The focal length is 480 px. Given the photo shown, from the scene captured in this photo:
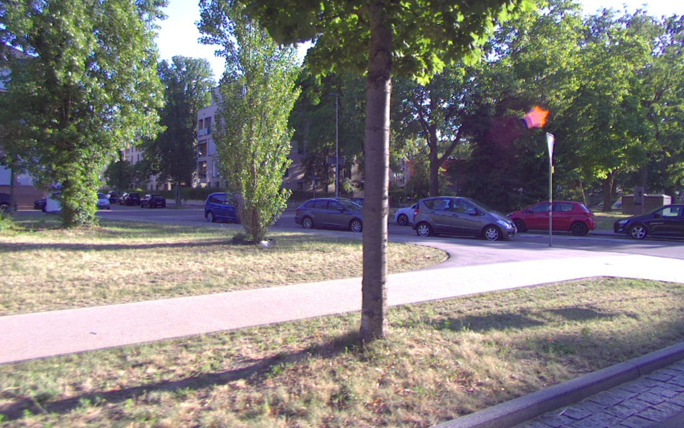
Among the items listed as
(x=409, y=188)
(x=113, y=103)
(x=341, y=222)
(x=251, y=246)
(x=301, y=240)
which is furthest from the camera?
(x=409, y=188)

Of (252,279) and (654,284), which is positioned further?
(654,284)

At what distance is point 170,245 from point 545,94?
84.2 feet

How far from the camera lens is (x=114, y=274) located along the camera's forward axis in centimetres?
755

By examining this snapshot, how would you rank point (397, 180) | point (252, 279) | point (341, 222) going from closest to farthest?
point (252, 279), point (341, 222), point (397, 180)

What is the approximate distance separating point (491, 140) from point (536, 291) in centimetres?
2349

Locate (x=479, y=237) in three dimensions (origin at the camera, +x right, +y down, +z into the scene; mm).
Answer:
(4748, 780, 17007)

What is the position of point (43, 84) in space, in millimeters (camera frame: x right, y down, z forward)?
(-8586, -3589, 13016)

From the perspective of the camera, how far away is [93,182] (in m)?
14.6

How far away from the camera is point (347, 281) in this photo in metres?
7.87

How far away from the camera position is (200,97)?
226 ft

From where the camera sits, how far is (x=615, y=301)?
758 cm

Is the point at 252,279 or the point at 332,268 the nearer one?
the point at 252,279

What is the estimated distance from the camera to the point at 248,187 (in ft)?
38.2

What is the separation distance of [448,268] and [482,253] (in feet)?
8.88

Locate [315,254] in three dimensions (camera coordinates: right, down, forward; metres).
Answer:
(-0.60, 0.85, 10.37)

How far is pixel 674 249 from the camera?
15407mm

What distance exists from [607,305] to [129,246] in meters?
9.15

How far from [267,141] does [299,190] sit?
4202cm

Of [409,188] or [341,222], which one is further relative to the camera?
[409,188]

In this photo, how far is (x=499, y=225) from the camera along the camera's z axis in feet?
58.1

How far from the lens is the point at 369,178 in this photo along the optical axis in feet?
14.3

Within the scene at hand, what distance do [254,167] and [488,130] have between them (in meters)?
21.9
